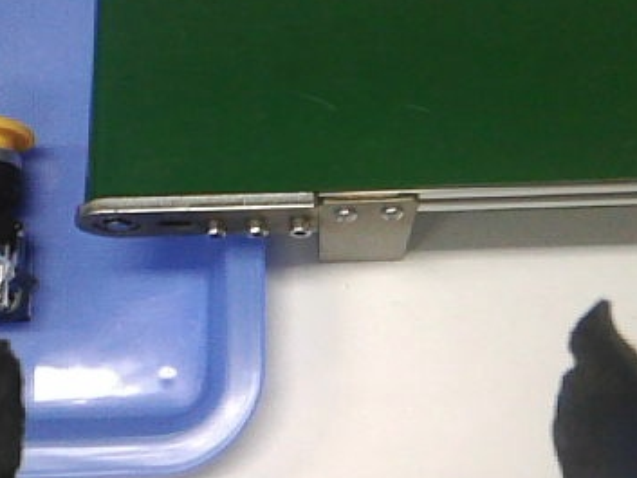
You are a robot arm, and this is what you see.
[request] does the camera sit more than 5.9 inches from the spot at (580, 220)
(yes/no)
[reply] Yes.
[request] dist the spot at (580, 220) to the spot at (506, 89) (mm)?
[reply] Roughly 82 millimeters.
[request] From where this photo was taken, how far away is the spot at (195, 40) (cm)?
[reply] Roughly 31.0 centimeters.
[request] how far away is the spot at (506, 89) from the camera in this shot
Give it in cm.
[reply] Roughly 30.2 centimeters.
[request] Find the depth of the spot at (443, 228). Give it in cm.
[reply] Roughly 35.8 centimeters.
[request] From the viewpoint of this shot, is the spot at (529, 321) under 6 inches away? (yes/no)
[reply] No.
